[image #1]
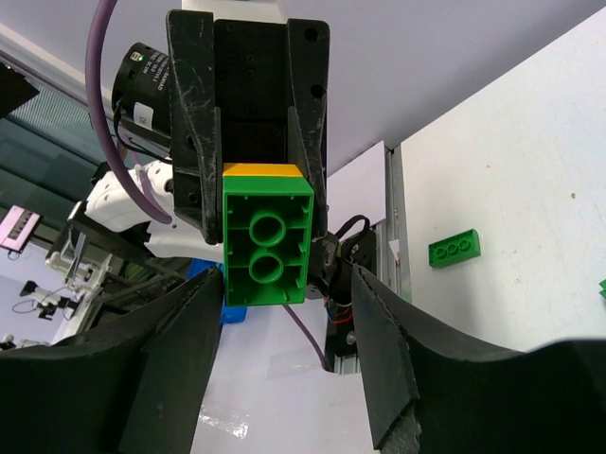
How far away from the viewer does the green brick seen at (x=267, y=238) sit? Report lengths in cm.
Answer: Its depth is about 13.4 centimeters.
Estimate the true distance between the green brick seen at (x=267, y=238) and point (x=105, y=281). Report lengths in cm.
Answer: It's about 306.6 centimeters.
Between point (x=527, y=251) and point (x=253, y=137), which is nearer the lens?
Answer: Point (x=253, y=137) is closer to the camera.
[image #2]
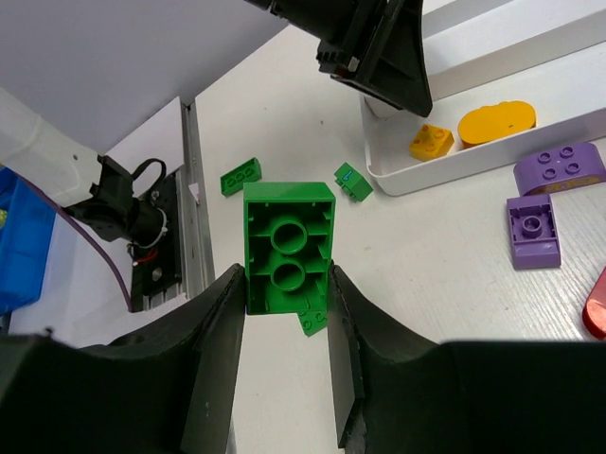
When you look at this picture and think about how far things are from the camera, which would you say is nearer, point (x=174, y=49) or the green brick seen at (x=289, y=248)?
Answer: Should be the green brick seen at (x=289, y=248).
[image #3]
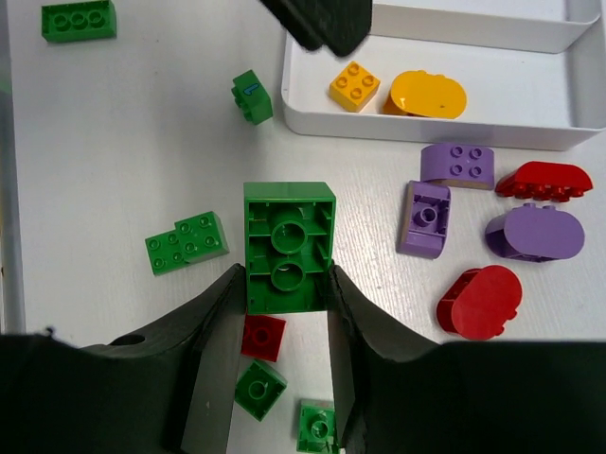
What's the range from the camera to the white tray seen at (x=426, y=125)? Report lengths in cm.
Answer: 29.8 centimeters from the camera.
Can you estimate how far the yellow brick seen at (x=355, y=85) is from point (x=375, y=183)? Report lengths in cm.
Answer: My estimate is 8.5 centimeters.
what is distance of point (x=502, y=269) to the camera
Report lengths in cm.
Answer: Point (x=502, y=269) sits about 28.1 centimeters away.
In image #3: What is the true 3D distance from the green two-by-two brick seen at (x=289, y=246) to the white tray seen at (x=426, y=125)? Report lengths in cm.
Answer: Around 21.5 centimeters.
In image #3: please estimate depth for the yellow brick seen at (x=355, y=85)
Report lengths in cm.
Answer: About 31.8 centimeters from the camera.
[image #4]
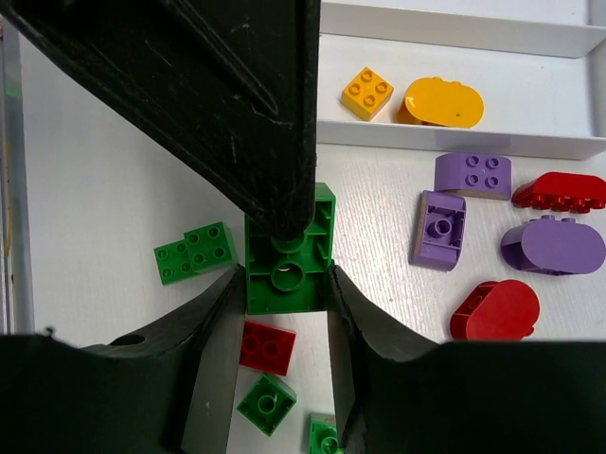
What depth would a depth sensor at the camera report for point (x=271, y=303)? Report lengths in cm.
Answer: Roughly 14.4 centimeters from the viewpoint.
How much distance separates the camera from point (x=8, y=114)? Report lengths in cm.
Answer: 33.9 centimeters, roughly.
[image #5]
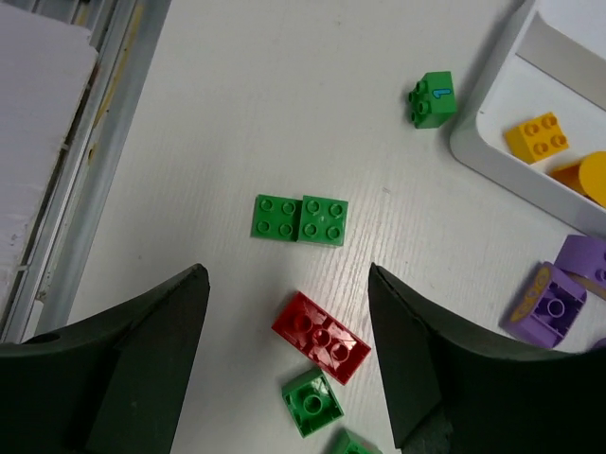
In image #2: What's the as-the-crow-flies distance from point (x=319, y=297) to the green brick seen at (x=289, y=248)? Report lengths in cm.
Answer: Somewhere around 2.6 centimeters.
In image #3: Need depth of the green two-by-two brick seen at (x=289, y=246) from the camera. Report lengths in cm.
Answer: The green two-by-two brick seen at (x=289, y=246) sits about 13.3 centimeters away.
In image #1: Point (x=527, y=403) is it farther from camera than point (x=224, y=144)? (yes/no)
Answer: no
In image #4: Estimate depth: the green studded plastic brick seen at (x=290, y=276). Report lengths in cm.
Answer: It's 14.0 centimeters away.
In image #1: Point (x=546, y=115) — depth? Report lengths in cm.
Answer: It's roughly 45.3 centimeters from the lens.
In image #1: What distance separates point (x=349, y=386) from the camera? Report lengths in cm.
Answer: About 49.3 centimeters.
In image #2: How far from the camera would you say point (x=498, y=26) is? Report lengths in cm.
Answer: The camera is 40.4 centimeters from point (x=498, y=26).
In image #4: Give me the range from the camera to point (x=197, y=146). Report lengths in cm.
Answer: Depth: 9.0 centimeters.
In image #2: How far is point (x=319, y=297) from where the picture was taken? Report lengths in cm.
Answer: It's roughly 14.5 centimeters from the lens.
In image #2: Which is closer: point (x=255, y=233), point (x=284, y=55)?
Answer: It's point (x=255, y=233).
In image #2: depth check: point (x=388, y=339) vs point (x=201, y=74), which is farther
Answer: Point (x=201, y=74) is the farther one.
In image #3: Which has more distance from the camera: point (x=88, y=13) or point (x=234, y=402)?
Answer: My answer is point (x=88, y=13).
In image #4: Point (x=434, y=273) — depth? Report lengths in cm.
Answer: It's about 30.6 centimeters away.
